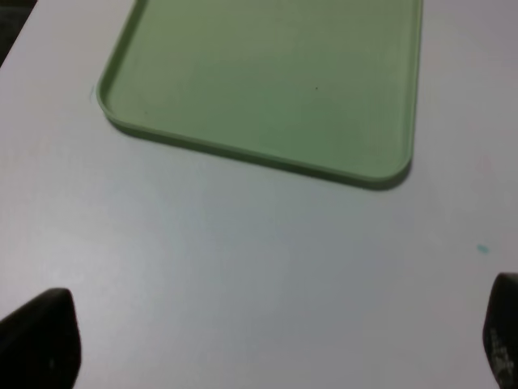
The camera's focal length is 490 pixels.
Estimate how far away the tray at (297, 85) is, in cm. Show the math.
True size ~ 28.1 cm
Edge pixels: (103, 75), (415, 94)
Apparent size = sqrt((415 - 103)**2 + (94 - 75)**2) = 313 px
Depth = focal length * true size / apparent size = 490 * 28.1 / 313 = 44.0 cm
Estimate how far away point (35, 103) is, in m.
0.418
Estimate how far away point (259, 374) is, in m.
0.340
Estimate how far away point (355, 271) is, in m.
0.382
